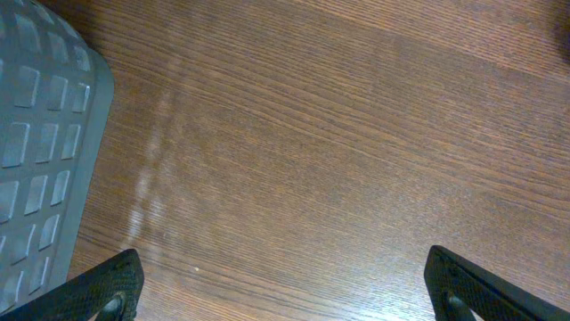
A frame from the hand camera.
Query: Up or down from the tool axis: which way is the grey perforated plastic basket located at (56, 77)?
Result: Shift up.
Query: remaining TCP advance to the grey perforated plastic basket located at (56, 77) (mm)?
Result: Still 117 mm.
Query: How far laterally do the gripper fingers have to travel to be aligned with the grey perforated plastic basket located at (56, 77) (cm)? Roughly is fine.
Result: Approximately 15 cm left.
